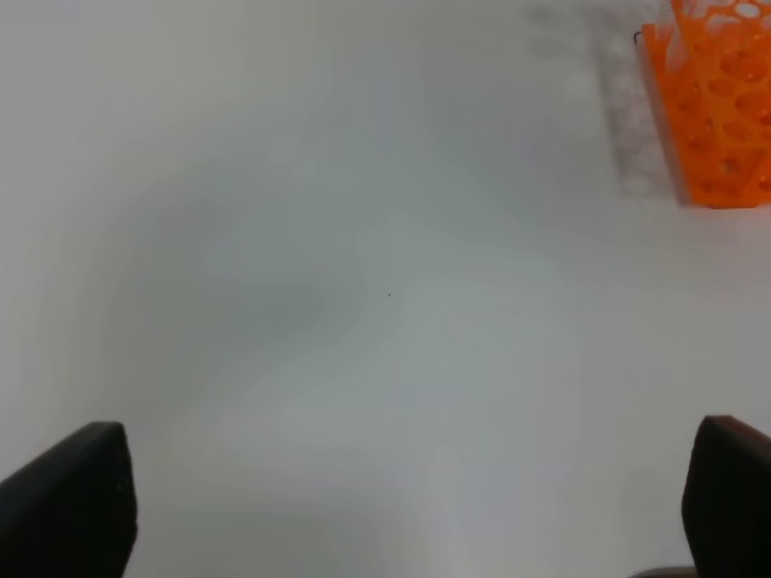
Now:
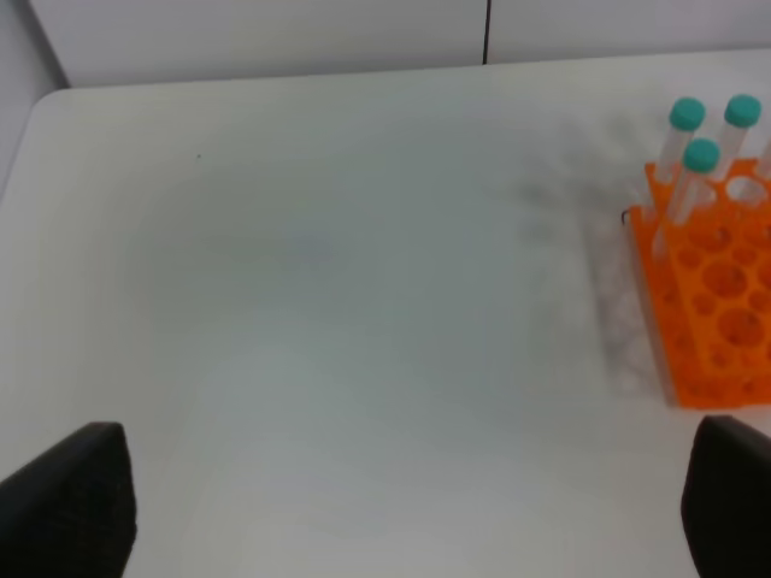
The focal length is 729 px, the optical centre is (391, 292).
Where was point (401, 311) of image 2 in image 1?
[402, 119]
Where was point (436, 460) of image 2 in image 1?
[436, 251]
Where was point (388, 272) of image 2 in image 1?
[389, 84]
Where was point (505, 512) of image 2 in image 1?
[507, 298]
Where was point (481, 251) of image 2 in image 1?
[487, 66]
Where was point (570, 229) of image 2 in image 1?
[580, 48]
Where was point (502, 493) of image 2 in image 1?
[505, 281]
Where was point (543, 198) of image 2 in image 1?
[553, 20]
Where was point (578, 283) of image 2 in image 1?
[588, 96]
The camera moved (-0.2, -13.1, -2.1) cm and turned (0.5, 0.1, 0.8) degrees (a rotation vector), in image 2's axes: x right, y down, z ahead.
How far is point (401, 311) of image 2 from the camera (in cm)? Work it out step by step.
Match in image 1: (402, 119)
Lens distortion: small
Without the rotation = (402, 119) rotated by (-0.5, -0.1, -0.8) degrees = (398, 126)
Parallax in y = 126 − 311 = -185 px
Pixels from centre = 126 − 292 = -166 px
Depth = (focal length × move down − pixels from centre × move ahead) ÷ parallax = (729 × (-13.1) − (-166) × (-2.1)) ÷ (-185) = (-9549.9 − 348.6) ÷ (-185) = -9898.5 ÷ (-185) = 53.5 cm
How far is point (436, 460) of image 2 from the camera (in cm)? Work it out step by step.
Match in image 1: (436, 251)
Lens distortion: small
Without the rotation = (436, 251) rotated by (-0.5, -0.1, -0.8) degrees = (434, 257)
Parallax in y = 257 − 460 = -203 px
Pixels from centre = 257 − 292 = -35 px
Depth = (focal length × move down − pixels from centre × move ahead) ÷ parallax = (729 × (-13.1) − (-35) × (-2.1)) ÷ (-203) = (-9549.9 − 73.5) ÷ (-203) = -9623.4 ÷ (-203) = 47.4 cm
